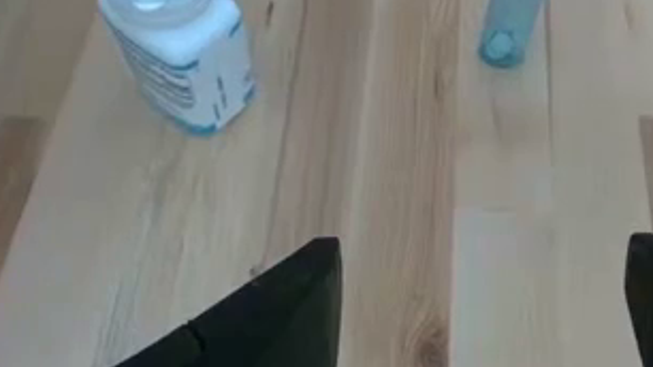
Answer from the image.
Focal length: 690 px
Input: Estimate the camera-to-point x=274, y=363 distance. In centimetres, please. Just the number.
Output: 7.4
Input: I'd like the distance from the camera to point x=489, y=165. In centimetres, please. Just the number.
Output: 30.2
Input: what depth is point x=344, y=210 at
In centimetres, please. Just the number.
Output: 29.4
